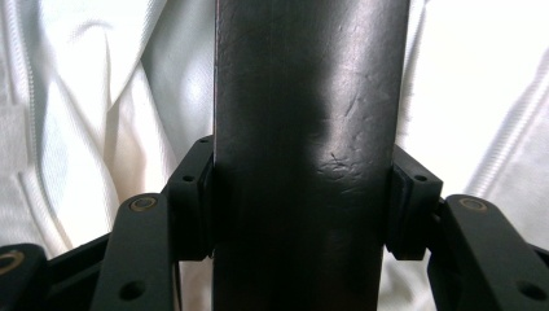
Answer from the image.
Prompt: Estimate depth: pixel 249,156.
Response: 8.0 cm

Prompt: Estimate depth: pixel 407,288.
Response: 11.4 cm

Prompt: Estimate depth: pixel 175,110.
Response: 15.5 cm

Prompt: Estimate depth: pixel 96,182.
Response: 11.8 cm

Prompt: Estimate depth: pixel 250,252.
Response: 8.4 cm

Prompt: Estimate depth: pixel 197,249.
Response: 7.8 cm

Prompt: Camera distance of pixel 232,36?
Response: 7.5 cm

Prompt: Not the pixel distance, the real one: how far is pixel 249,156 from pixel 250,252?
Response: 2.9 cm

